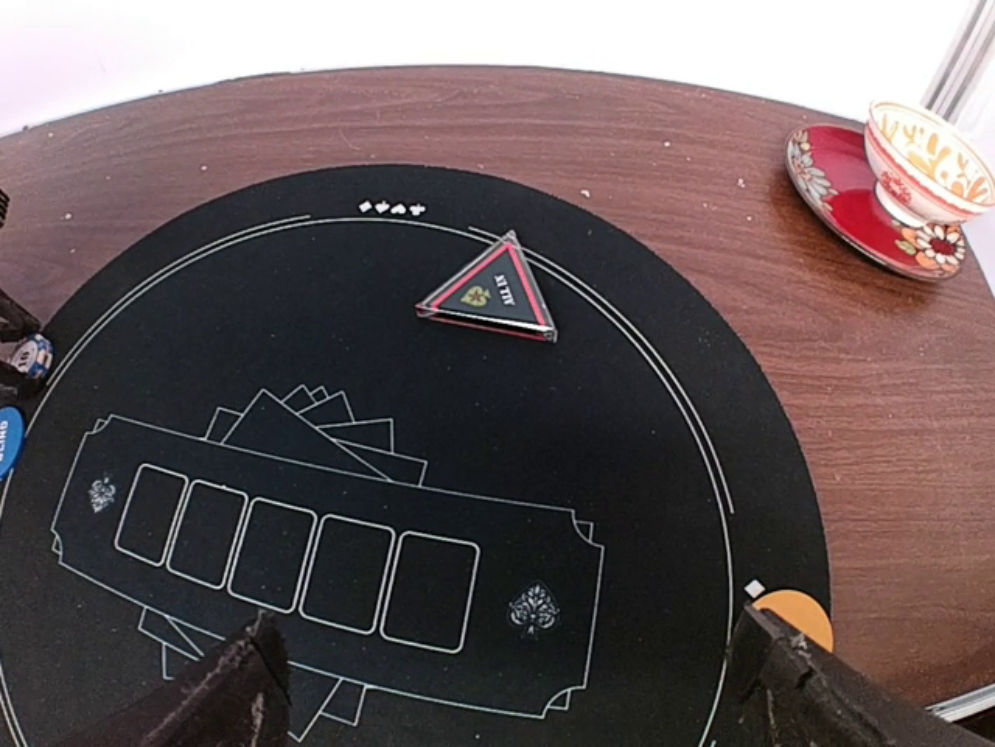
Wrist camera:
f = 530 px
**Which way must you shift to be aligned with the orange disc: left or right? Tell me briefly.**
That's right.

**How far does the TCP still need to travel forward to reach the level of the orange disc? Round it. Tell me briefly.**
Looks like 3 inches.

